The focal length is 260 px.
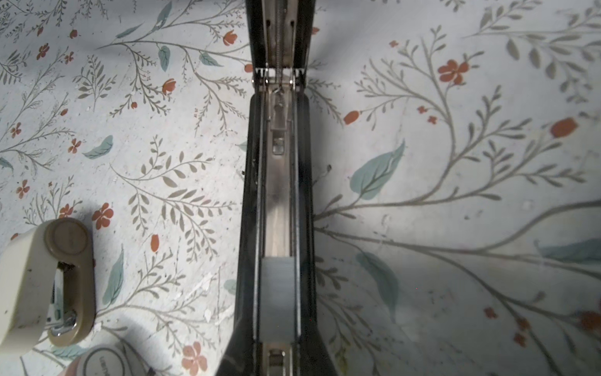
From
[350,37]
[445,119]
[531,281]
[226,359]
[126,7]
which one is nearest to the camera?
[226,359]

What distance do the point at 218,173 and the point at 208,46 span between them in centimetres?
9.1

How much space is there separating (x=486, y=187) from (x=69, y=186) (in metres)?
0.25

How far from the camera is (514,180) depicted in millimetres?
115

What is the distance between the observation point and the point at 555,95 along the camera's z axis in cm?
12.0

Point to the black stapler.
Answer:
(279, 183)

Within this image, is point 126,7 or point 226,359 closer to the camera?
point 226,359

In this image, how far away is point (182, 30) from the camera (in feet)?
0.61

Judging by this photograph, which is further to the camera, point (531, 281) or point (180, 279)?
point (180, 279)

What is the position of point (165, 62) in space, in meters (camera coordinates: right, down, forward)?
(-0.100, -0.087, 0.183)

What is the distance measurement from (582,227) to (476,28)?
0.09 m

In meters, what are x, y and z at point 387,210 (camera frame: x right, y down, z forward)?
(0.039, 0.009, 0.123)

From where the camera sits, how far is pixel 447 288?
0.362ft

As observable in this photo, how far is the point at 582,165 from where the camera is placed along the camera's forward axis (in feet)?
0.37

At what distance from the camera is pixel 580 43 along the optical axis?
123mm

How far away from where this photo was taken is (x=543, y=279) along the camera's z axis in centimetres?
10.5

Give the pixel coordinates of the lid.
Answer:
[279,7]

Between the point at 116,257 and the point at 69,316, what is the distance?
0.04 m

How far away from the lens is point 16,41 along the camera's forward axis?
24.6 centimetres
